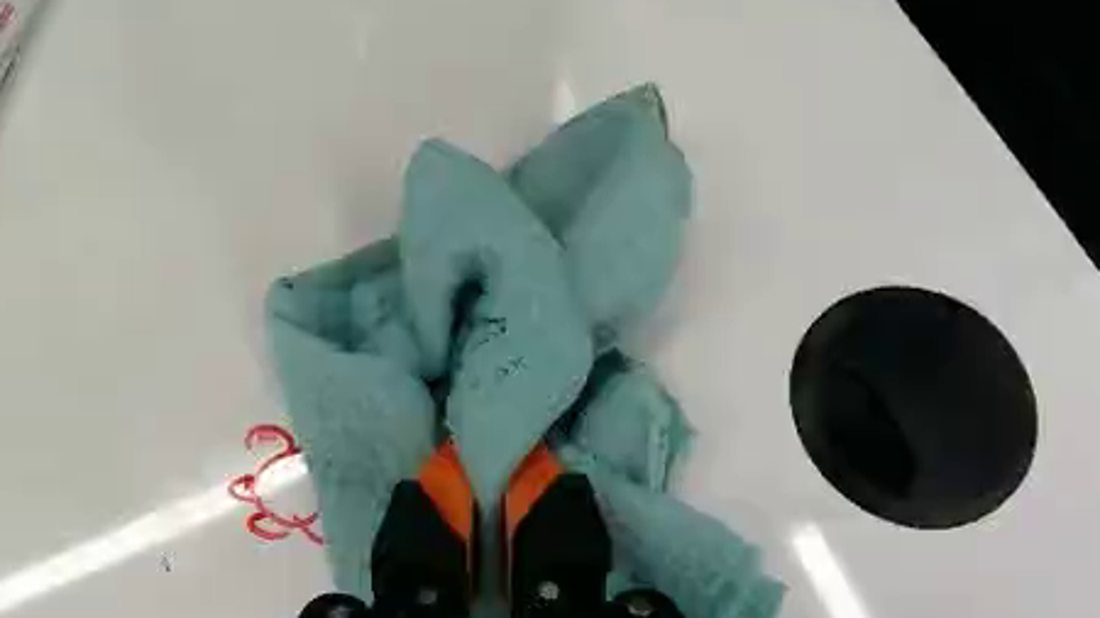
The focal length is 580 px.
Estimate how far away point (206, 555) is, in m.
0.213
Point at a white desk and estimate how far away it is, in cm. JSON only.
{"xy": [130, 340], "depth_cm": 23.2}
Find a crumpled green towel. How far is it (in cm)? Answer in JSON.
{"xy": [360, 396], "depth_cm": 18.3}
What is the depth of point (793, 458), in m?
0.213
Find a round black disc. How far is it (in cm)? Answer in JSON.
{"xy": [910, 406], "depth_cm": 21.5}
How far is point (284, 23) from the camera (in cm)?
26.1
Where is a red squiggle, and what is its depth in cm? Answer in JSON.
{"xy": [277, 523], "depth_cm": 21.5}
